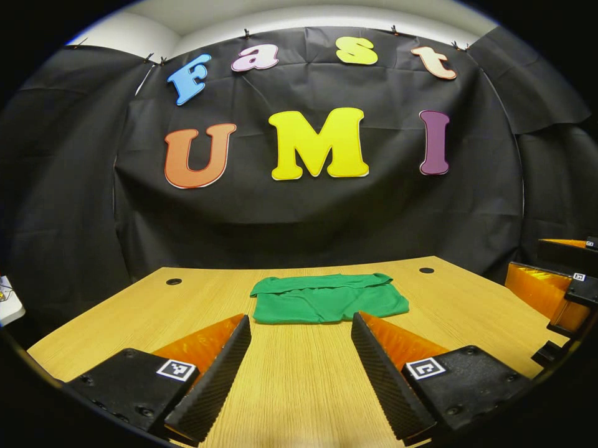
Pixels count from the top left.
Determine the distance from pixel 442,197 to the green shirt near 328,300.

0.682 meters

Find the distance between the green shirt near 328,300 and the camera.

0.440 meters

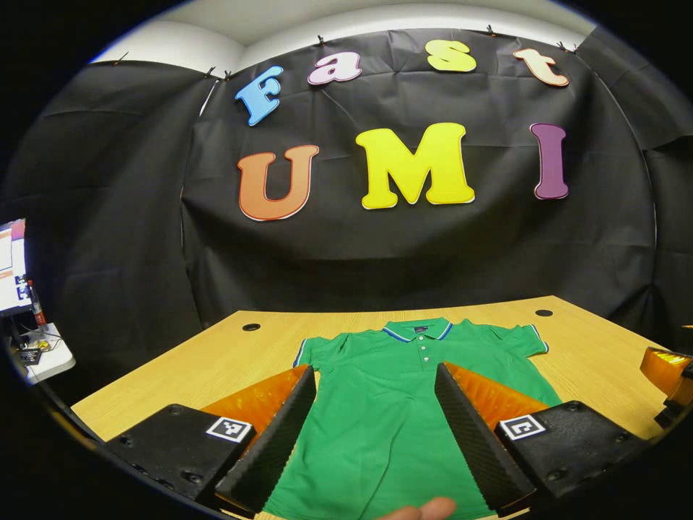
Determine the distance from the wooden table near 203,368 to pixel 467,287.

0.775 meters

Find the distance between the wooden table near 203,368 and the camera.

0.381 meters

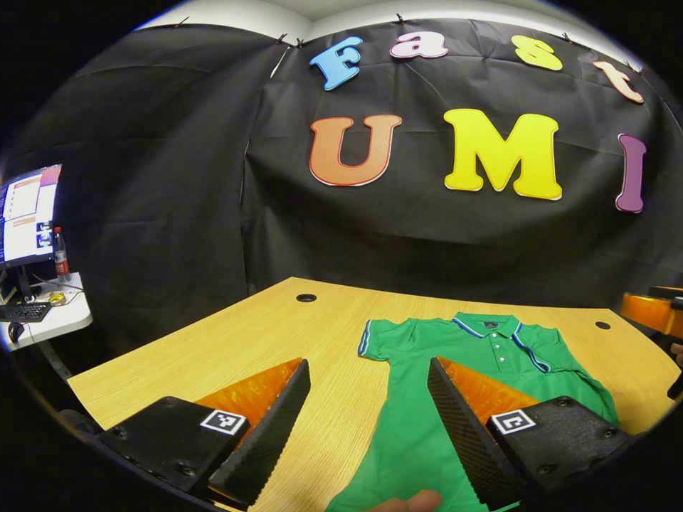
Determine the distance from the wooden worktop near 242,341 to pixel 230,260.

0.553 meters

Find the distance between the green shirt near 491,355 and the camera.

0.299 meters

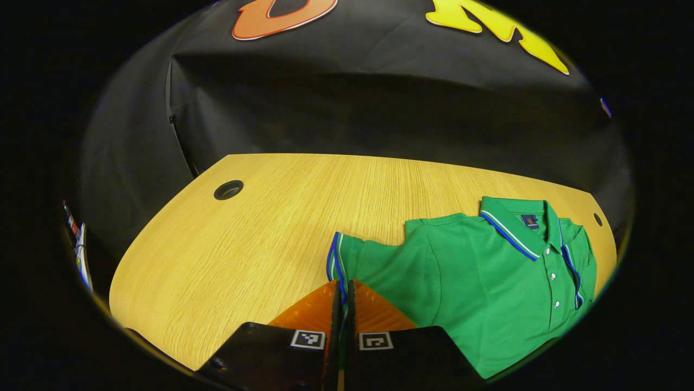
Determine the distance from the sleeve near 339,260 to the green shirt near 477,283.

0.128 meters

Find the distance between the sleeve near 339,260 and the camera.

0.136 meters

